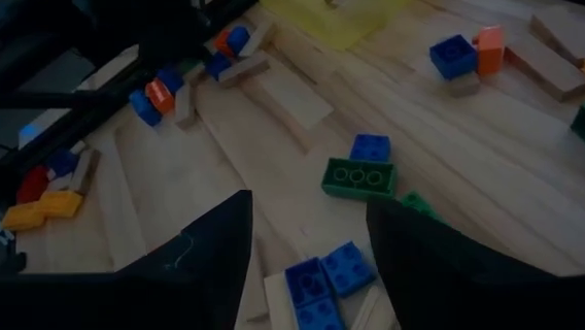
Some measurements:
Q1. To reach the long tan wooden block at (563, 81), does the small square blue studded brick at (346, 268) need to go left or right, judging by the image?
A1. Right

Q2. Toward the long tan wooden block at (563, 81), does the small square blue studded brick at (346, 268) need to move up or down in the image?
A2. Up

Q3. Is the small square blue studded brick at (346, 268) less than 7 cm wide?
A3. Yep

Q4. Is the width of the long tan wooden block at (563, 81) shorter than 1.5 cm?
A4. Nope

